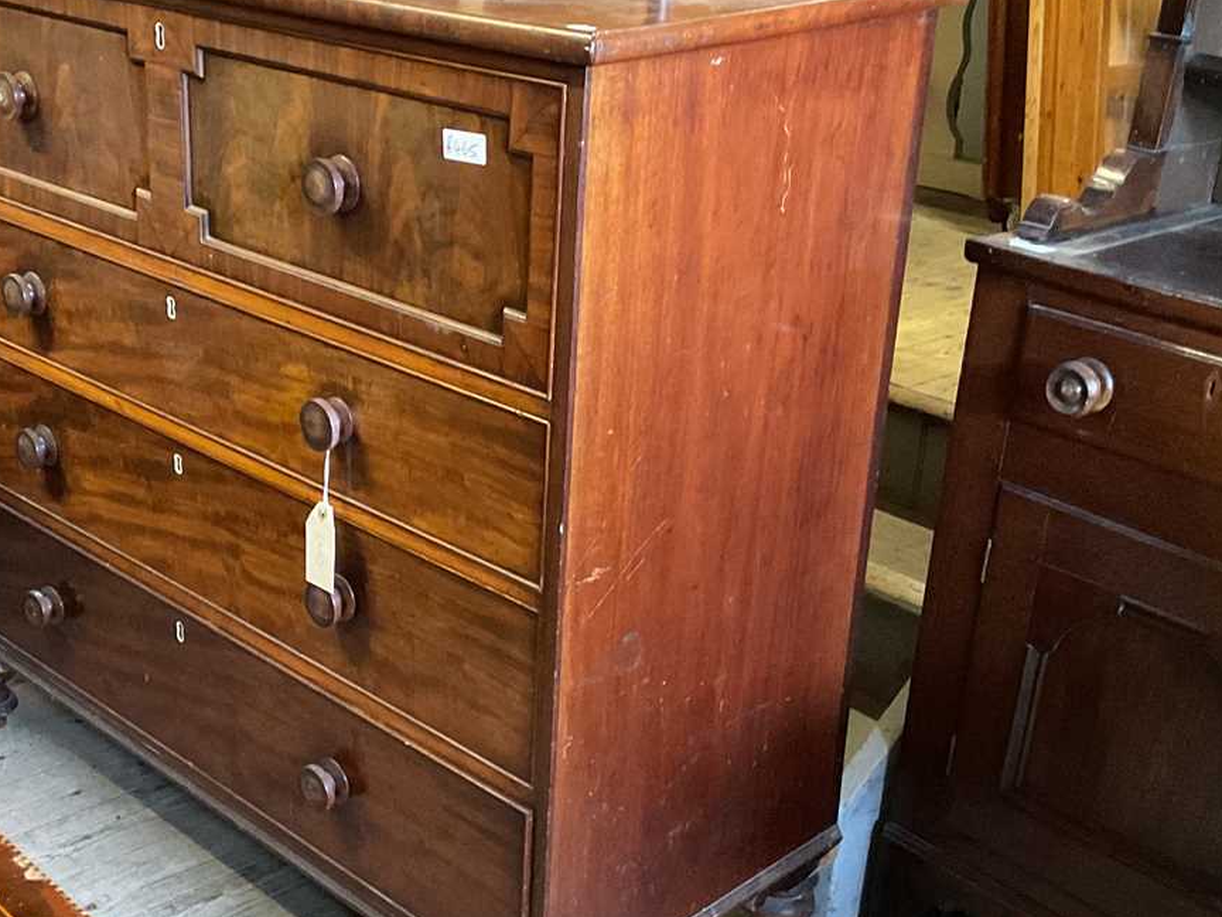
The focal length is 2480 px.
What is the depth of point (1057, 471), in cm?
231.2
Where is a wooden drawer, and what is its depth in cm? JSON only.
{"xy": [252, 384], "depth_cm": 239.3}
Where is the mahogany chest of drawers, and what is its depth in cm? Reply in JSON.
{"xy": [430, 375], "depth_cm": 218.2}
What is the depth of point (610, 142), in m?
2.001
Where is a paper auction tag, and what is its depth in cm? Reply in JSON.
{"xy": [320, 539], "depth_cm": 233.1}
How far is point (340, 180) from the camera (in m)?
2.186
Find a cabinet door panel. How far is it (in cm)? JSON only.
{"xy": [1163, 740], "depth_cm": 230.3}
